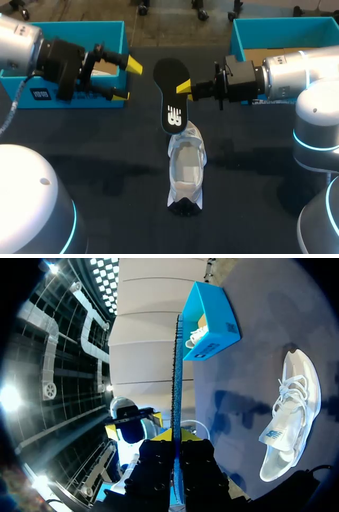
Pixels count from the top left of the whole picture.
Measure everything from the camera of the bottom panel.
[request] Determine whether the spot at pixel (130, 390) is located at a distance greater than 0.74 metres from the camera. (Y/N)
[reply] Y
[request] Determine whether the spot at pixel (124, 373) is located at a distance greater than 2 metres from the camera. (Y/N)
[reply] N
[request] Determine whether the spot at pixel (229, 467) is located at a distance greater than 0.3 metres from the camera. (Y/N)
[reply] Y
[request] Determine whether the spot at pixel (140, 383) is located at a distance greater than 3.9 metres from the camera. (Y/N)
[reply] N
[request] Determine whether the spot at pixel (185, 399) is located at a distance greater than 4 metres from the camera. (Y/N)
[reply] N
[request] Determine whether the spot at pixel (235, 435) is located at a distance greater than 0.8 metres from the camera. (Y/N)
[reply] N
